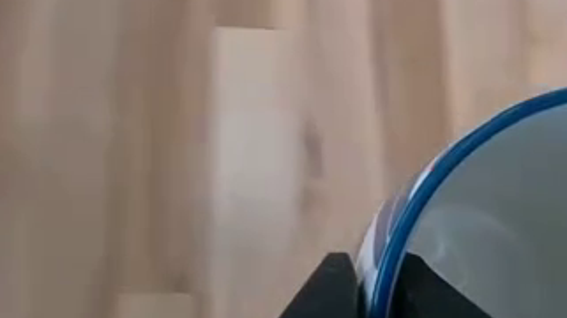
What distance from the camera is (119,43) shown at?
0.316 meters

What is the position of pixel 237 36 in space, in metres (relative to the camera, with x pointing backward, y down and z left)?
(-0.322, -0.067, 0.025)

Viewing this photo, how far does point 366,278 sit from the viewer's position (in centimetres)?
9.3

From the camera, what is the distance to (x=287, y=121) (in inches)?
12.22

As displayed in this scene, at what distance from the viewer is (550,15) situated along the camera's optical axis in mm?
339

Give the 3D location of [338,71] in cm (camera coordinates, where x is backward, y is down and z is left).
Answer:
(-32.0, -4.8, -3.1)

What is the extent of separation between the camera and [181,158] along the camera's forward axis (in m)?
0.301

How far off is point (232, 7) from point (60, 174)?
12.8 cm

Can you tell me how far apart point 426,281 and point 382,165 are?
8.70 inches

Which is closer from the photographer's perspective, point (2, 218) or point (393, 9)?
point (2, 218)

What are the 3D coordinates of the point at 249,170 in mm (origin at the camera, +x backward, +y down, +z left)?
(-302, 6, 17)

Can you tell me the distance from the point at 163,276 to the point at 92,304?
35 mm

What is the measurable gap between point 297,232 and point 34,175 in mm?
134

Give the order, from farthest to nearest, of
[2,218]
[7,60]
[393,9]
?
[393,9] > [7,60] > [2,218]

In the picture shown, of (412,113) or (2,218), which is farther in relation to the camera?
(412,113)

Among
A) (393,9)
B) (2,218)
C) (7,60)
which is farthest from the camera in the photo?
(393,9)

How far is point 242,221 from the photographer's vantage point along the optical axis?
0.294 metres

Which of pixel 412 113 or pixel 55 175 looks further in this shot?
pixel 412 113

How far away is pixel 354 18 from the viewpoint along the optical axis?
33.0 centimetres

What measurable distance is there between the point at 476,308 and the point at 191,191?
0.230 metres

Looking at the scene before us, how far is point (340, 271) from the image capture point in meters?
0.095

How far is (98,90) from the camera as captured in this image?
12.13 inches

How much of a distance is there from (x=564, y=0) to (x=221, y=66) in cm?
21.3
